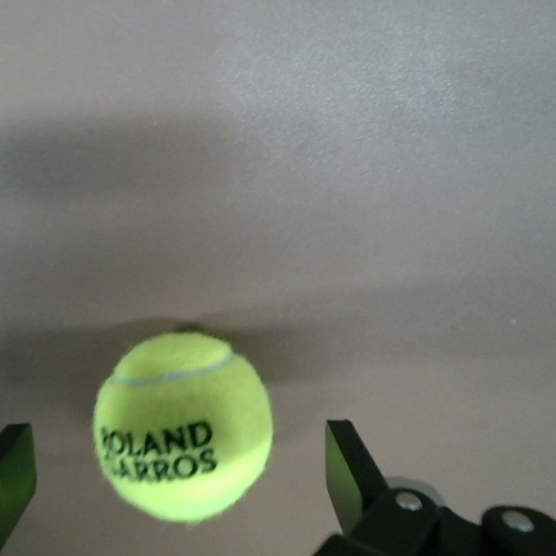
Q1. If I want the fingers aimed exactly at the yellow-green tennis ball at column 182, row 418, how do I shift them without going forward (centimeters)?
A1. 0.1 centimetres to the right, 0.5 centimetres up.

